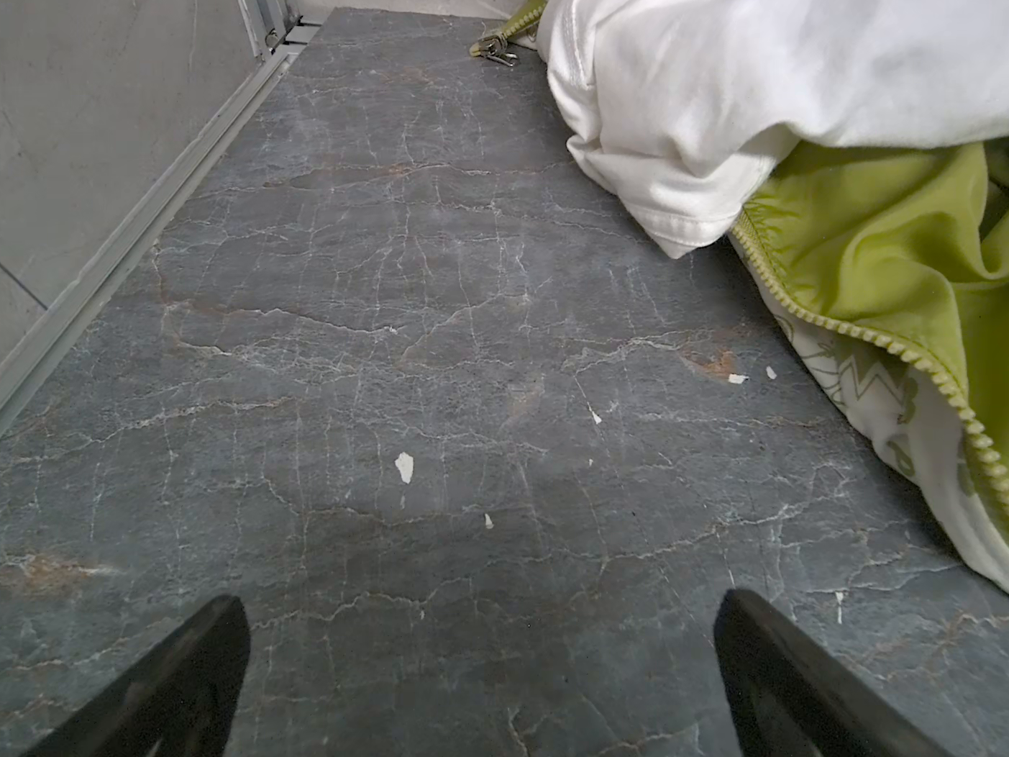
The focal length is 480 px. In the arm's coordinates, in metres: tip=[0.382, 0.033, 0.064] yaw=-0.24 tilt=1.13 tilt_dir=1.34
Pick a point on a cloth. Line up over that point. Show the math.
Cloth: pixel (716, 55)
Spot straight below the gripper: (482, 675)
Error right in the picture ≈ 0.080 m
Error up in the picture ≈ 0.153 m
Picture right, in the arm's axes = (cos(yaw), sin(yaw)) = (cos(-0.24), sin(-0.24)) = (0.971, -0.238)
Picture up, in the arm's axes = (-sin(yaw), cos(yaw)) = (0.238, 0.971)
Move = error right * picture right + error up * picture up = 0.080 * (0.971, -0.238) + 0.153 * (0.238, 0.971) = (0.114, 0.130) m
Goal = tip + move = (0.382, 0.033) + (0.114, 0.130) = (0.496, 0.163) m
Length of the move = sqrt(0.114^2 + 0.130^2) = 0.173 m
Already lined up (within 0.02 m)? 0.173 >= 0.02, so no
